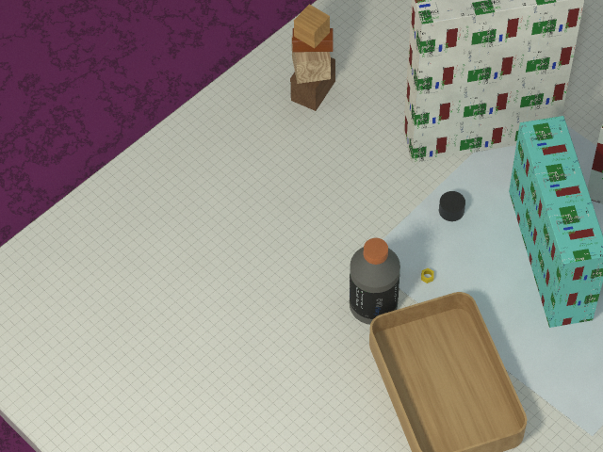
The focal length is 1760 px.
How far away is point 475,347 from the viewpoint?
2.203 metres

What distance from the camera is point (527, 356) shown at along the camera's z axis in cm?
219.9

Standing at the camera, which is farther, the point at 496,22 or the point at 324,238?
the point at 324,238

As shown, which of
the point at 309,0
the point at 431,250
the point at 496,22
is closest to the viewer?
the point at 496,22

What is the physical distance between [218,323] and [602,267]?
487 mm

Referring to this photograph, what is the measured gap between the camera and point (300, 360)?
2.201 meters

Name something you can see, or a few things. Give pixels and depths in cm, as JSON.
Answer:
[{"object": "block", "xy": [312, 25], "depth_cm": 228.8}, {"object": "bottle", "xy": [373, 281], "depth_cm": 214.3}]

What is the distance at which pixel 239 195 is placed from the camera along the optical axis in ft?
7.654

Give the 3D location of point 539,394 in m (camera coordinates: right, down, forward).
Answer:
(0.293, 0.207, 2.171)

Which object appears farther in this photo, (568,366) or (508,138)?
(508,138)

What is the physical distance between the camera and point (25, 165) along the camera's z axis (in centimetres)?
312.7

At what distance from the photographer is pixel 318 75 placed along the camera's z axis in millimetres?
2359

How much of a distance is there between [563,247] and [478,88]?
0.857 feet

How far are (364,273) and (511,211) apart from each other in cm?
27.3

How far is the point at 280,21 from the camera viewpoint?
3293mm

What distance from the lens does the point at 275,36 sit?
97.43 inches

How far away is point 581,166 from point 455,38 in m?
0.317

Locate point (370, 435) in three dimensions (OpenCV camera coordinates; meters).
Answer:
(0.084, 0.256, 2.145)
